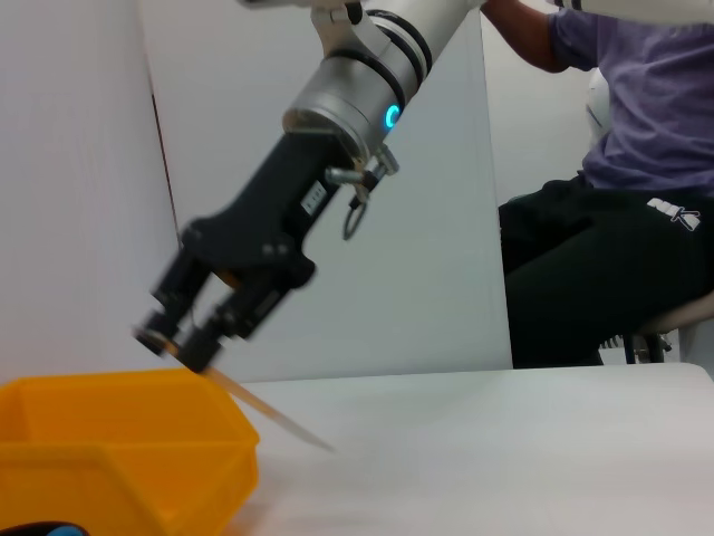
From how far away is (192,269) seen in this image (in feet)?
1.318

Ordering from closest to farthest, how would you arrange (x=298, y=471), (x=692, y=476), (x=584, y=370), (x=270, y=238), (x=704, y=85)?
1. (x=270, y=238)
2. (x=692, y=476)
3. (x=298, y=471)
4. (x=584, y=370)
5. (x=704, y=85)

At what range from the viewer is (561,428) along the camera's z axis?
62.5 centimetres

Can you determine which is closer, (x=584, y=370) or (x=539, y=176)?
(x=584, y=370)

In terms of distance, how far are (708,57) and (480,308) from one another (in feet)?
1.775

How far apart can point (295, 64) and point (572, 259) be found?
1.624ft

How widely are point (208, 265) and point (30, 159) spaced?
0.335 metres

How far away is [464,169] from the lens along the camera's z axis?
0.778 meters

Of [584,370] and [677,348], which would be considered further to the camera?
[677,348]

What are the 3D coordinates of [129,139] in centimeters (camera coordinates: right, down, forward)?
(-25.2, -15.2, 78.8)

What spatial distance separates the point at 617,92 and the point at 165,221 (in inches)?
29.98

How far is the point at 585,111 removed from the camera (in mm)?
2009

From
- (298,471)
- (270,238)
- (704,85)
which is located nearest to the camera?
(270,238)

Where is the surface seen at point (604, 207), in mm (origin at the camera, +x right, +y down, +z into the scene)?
(400, -99, 1073)

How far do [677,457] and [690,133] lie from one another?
25.82 inches

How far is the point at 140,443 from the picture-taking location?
0.560 meters

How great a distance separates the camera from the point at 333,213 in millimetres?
819

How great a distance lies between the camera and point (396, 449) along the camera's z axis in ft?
2.063

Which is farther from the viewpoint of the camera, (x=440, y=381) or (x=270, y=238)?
(x=440, y=381)

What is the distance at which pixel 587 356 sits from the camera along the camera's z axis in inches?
39.07

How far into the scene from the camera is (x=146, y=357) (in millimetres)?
785

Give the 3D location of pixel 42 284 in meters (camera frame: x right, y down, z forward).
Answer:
(-0.284, 0.013, 0.637)

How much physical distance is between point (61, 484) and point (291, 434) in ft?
0.962
